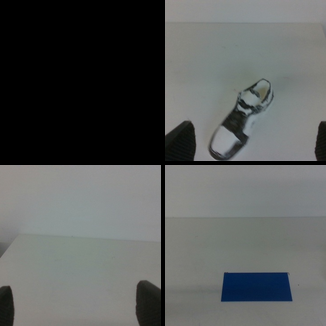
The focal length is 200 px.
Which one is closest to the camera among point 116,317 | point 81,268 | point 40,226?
point 116,317

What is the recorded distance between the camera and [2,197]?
611 millimetres

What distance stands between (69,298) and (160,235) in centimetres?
39.7

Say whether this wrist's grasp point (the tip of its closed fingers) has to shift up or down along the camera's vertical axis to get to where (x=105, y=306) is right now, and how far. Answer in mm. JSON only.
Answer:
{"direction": "down", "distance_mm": 82}

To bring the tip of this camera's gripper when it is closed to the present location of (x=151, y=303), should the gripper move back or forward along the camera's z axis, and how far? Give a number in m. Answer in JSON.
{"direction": "back", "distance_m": 0.017}

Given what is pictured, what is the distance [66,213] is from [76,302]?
0.320 metres

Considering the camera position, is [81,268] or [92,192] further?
[92,192]

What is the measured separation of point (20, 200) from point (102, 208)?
25.1cm

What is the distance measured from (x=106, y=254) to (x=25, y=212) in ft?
0.931

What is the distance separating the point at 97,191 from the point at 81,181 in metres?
0.056

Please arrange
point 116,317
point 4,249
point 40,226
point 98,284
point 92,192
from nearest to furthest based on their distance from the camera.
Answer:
point 116,317 → point 98,284 → point 92,192 → point 40,226 → point 4,249

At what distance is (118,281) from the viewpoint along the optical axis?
456mm

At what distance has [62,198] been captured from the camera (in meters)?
0.607

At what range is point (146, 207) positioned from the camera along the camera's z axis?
0.612m

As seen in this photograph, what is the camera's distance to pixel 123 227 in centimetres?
64.1

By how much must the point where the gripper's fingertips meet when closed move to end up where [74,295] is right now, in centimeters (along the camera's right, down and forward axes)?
(-1.1, 6.8, 28.4)

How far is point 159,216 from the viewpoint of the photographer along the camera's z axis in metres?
0.622

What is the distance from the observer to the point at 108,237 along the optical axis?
0.657 metres

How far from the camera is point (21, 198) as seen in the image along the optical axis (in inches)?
24.06

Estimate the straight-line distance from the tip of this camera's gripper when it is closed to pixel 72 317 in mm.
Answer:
248

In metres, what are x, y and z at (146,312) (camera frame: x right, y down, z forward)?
(0.034, 0.035, 0.108)

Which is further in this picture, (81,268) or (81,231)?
(81,231)

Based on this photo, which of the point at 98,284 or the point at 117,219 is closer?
the point at 98,284

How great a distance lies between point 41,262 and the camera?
1.685 feet

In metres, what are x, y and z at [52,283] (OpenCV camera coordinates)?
(-0.061, 0.082, 0.434)

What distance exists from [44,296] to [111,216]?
13.43 inches

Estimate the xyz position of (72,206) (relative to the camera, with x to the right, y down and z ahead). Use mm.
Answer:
(-24, -119, 615)
